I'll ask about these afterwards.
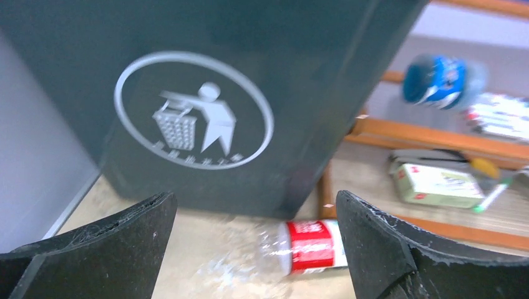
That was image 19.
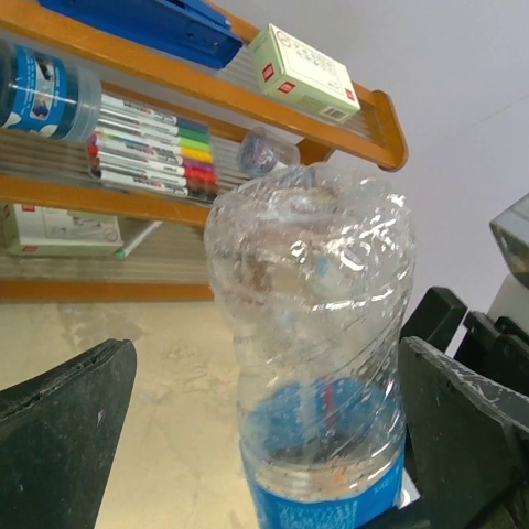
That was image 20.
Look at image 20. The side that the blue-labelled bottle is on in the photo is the left.
